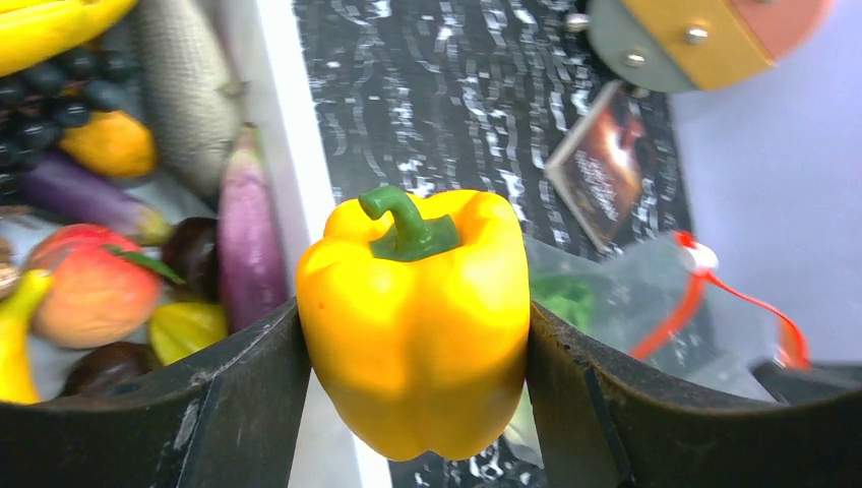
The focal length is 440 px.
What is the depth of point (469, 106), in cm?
49.7
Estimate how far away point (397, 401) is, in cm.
11.5
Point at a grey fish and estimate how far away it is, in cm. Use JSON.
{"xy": [189, 92], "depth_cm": 26.9}
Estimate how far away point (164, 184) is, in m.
0.318
